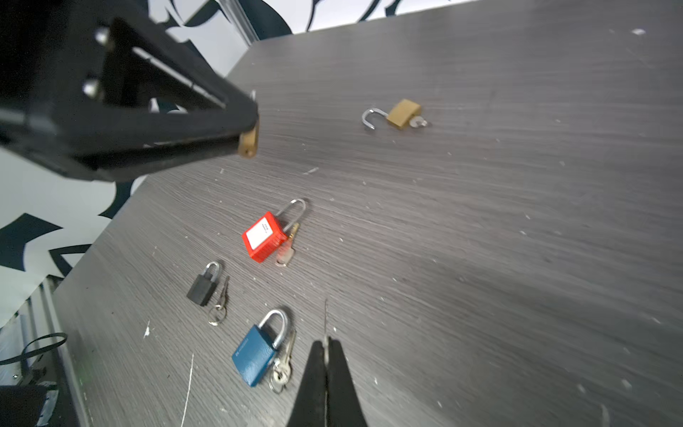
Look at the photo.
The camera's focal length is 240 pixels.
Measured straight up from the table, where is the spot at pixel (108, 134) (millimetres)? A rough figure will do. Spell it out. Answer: one hundred ninety-six millimetres
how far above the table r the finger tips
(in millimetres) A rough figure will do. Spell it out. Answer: one hundred twenty-three millimetres
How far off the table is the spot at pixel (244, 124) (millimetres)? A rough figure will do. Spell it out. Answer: one hundred sixty-three millimetres
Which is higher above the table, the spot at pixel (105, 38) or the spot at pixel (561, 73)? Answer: the spot at pixel (105, 38)
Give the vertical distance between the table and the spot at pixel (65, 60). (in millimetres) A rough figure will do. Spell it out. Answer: two hundred seventeen millimetres
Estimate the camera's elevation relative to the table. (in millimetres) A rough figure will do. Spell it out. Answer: two hundred twenty-one millimetres
